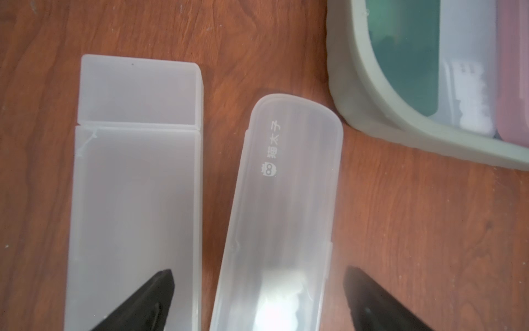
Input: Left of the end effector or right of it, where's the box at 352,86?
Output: right
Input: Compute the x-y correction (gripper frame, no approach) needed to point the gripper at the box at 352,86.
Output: Right by 5.6 centimetres / up by 7.9 centimetres
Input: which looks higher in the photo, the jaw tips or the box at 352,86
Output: The box at 352,86
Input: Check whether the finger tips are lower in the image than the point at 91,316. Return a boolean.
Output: False
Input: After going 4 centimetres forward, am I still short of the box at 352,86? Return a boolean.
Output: True
